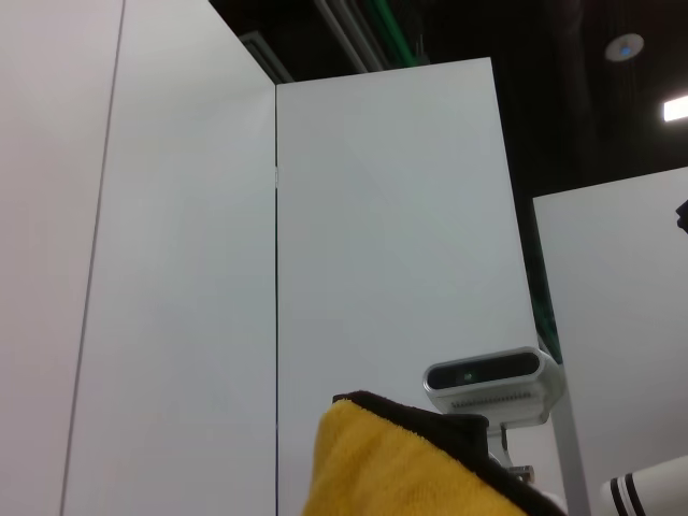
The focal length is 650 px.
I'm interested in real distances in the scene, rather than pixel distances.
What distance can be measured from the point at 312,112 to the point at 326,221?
232mm

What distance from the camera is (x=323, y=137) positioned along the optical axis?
1.211 m

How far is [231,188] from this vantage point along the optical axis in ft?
3.368

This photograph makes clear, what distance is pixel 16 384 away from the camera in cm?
57.8

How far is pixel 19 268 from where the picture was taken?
0.601 metres

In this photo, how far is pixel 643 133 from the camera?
4331mm

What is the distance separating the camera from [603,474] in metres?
1.363

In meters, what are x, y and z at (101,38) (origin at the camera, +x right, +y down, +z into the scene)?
(-0.274, -0.261, 0.770)

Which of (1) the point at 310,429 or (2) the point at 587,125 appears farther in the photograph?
(2) the point at 587,125

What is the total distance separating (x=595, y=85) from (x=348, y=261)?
346.1cm

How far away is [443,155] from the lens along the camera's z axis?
1.165m

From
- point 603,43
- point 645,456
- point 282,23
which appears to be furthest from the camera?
point 603,43

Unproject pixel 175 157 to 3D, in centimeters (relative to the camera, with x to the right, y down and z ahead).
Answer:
(-21.7, -14.1, 88.6)

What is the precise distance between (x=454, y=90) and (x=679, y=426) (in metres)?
0.825

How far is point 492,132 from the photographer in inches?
46.03

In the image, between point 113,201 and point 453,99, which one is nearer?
point 113,201

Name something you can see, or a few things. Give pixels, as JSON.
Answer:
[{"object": "towel", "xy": [391, 473]}]

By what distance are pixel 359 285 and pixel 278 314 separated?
143 millimetres
